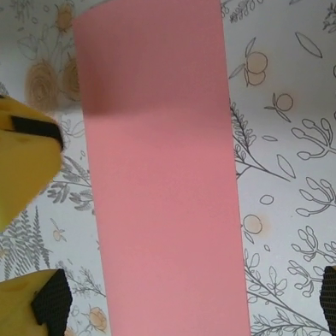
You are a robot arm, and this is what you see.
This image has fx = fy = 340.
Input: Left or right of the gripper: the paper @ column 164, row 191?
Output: Pretty sure it's left.
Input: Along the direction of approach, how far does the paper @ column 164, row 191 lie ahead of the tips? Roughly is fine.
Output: 3 in along the approach axis.
